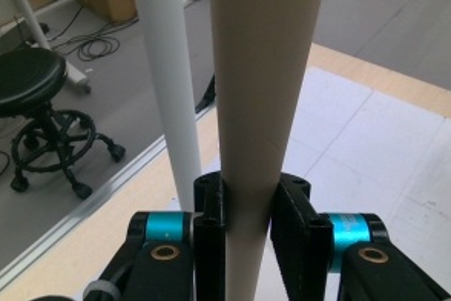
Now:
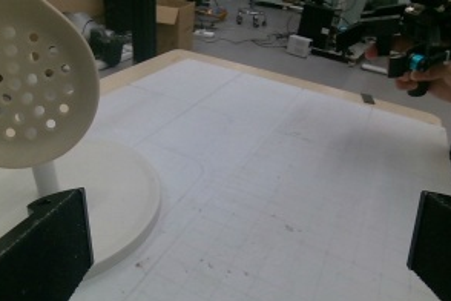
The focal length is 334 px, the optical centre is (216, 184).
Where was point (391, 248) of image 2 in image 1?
out of view
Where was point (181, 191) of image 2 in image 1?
hidden
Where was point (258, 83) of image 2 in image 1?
[391, 111]
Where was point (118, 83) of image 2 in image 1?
hidden
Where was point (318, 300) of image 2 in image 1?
out of view
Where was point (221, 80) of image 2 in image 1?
[349, 107]
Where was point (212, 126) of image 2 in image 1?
[340, 191]
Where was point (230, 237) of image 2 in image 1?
out of view
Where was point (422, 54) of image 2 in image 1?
out of view
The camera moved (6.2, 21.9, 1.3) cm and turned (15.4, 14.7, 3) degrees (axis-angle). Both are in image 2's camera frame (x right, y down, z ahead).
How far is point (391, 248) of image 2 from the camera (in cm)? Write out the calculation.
In image 1: out of view, so can't triangulate
Estimated depth ≈ 32.0 cm
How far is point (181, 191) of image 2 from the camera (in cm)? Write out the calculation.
In image 1: hidden, so can't triangulate
Estimated depth ≈ 35.6 cm
